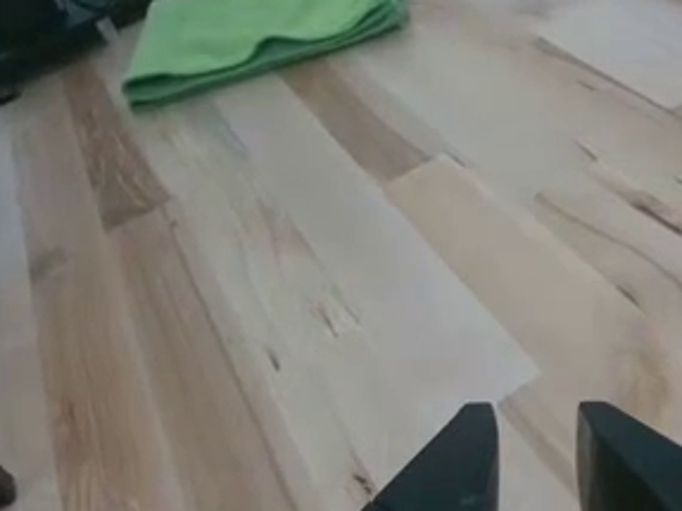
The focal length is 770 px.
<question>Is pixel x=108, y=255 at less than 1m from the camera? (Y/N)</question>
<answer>Y</answer>
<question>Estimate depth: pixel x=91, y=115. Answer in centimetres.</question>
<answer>56.6cm</answer>
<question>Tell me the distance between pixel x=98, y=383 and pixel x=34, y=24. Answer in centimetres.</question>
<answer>40.8cm</answer>
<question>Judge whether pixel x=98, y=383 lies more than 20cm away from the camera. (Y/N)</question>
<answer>Y</answer>
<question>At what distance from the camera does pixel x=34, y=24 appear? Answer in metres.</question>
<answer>0.655m</answer>
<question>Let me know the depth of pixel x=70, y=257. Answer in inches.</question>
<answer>17.1in</answer>
